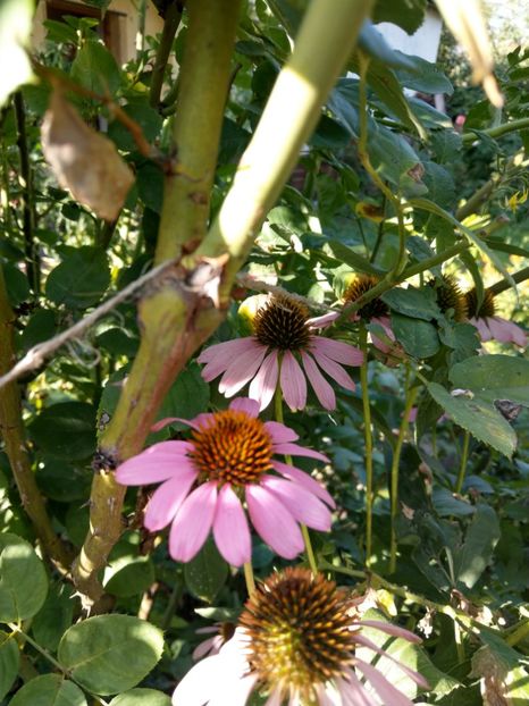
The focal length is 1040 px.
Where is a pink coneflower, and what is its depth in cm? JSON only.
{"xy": [227, 484], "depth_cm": 44.0}
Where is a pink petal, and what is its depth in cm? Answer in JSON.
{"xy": [232, 529], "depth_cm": 41.4}
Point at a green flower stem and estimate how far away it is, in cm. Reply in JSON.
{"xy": [368, 445], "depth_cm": 62.3}
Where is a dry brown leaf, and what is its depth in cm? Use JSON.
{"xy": [84, 160], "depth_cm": 33.8}
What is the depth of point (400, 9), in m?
0.40
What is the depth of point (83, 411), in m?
0.69
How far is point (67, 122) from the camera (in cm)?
33.4
